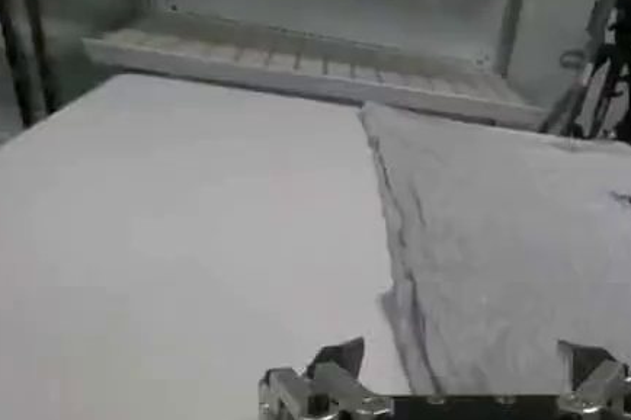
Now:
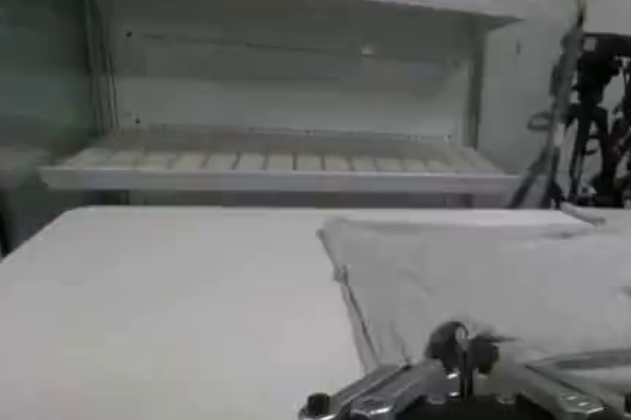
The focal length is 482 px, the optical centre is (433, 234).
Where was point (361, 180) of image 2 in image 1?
[387, 92]
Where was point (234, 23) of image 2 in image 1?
out of view
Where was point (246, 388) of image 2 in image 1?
[274, 229]
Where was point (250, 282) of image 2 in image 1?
[281, 154]
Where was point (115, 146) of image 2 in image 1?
[152, 29]
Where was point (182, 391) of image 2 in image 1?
[221, 223]
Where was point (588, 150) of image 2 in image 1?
[615, 92]
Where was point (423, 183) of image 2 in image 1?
[448, 103]
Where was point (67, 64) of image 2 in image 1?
out of view
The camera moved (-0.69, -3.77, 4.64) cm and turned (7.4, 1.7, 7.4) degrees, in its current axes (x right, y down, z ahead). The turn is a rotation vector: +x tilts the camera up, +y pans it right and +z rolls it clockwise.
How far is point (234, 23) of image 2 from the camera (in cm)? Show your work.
Same point in image 1: out of view, so can't triangulate
Estimated depth ~ 113.2 cm
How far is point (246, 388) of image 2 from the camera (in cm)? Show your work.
Same point in image 1: (274, 229)
Lens distortion: small
Without the rotation = (274, 229) rotated by (-7.4, -1.7, -7.4) degrees = (261, 314)
Shift in y = 314 - 388 = -74 px
Pixels from centre = 314 - 234 = 80 px
Depth = (focal length * move down - pixels from centre * move ahead) / shift = (482 * (-3.77) - 80 * 4.64) / (-74) = (-1817.14 - 371.2) / (-74) = -2188.34 / (-74) = 29.6 cm
